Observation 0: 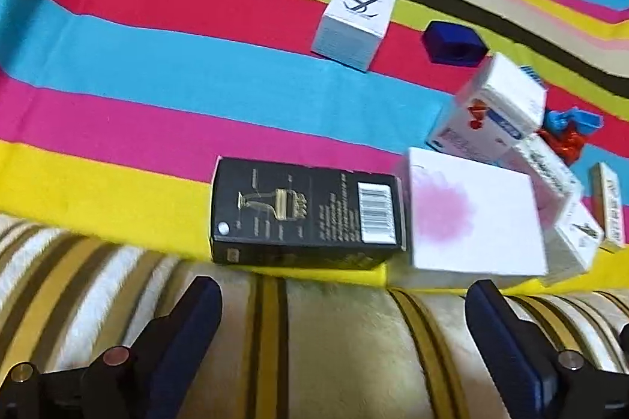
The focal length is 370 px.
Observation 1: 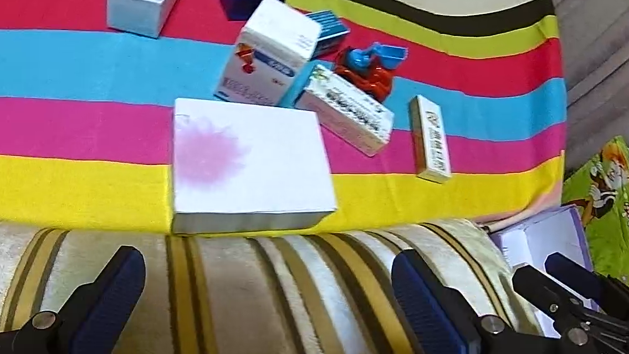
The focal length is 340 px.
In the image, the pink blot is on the left.
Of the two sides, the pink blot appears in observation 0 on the right.
